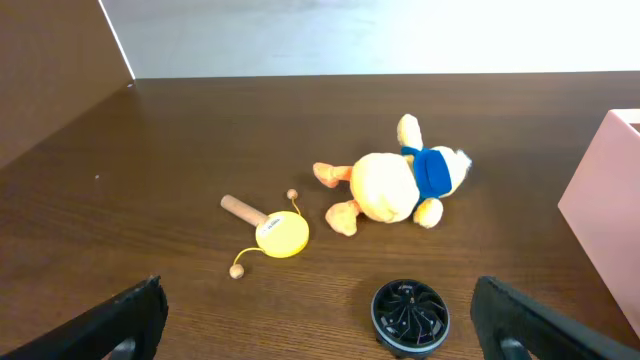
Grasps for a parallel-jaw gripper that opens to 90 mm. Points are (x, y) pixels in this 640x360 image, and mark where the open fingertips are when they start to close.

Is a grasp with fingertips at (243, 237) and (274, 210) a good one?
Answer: Yes

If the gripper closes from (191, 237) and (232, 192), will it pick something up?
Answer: No

